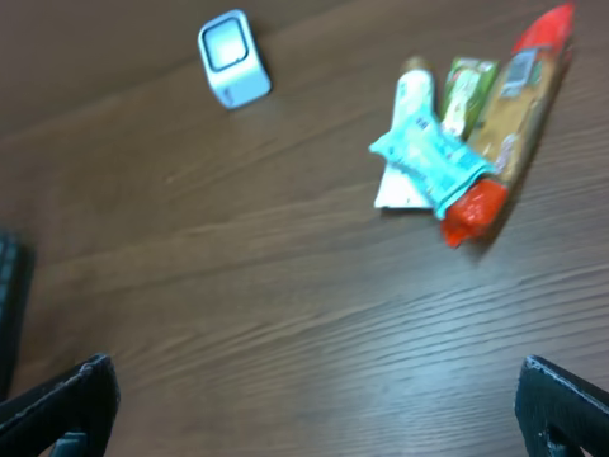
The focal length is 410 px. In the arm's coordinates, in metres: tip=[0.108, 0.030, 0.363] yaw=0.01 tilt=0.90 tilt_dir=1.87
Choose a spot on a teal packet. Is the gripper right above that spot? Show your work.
Teal packet: pixel (443, 166)
Where the gripper would land: (437, 403)
Gap right in the image ≈ 0.036 m
Gap up in the image ≈ 0.239 m
Image right, in the arm's axes = (cos(yaw), sin(yaw)) = (cos(0.01), sin(0.01)) = (1.000, 0.010)
Image up, in the arm's axes = (-sin(yaw), cos(yaw)) = (-0.010, 1.000)
Move = gap right · image right + gap up · image up = 0.036 · (1.000, 0.010) + 0.239 · (-0.010, 1.000) = (0.034, 0.239) m
Goal = tip + move = (0.108, 0.030) + (0.034, 0.239) = (0.142, 0.269) m
Distance to move = √(0.034² + 0.239²) = 0.241 m
Lined up (within 0.02 m)? 0.241 ≥ 0.02, so no
